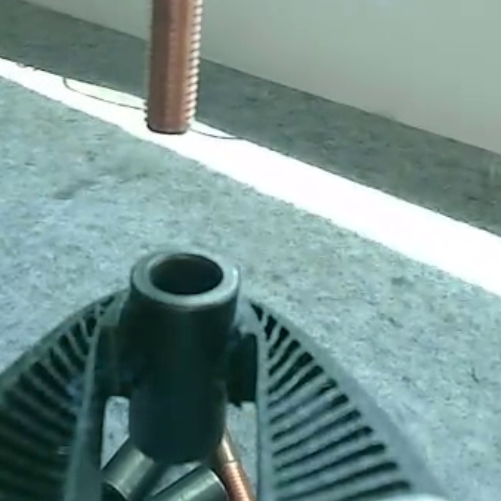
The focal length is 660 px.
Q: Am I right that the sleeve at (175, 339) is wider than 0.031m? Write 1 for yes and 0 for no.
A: 0
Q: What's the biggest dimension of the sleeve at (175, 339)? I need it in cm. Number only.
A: 3.9
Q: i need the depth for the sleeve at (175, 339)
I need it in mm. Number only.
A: 110
